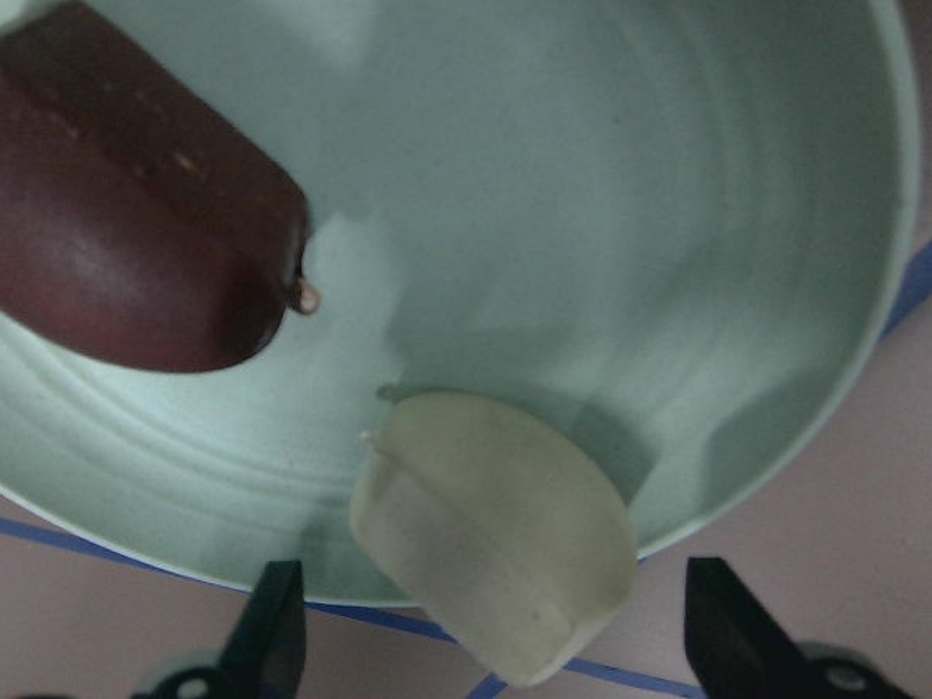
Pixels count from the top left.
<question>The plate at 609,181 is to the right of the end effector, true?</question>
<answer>yep</answer>
